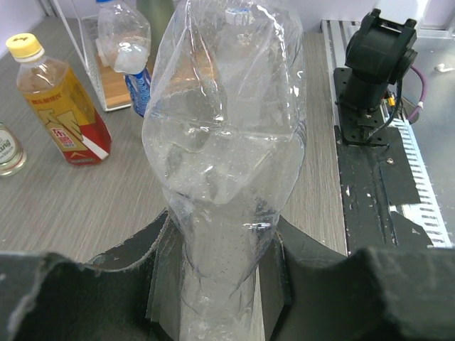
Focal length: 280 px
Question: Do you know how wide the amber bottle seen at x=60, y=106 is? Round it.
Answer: 0.06 m

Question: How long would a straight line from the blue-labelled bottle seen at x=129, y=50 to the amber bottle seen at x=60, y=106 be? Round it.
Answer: 0.11 m

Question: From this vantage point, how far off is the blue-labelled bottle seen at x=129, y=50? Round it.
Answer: 0.33 m

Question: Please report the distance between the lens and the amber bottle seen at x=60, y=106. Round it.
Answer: 0.33 m

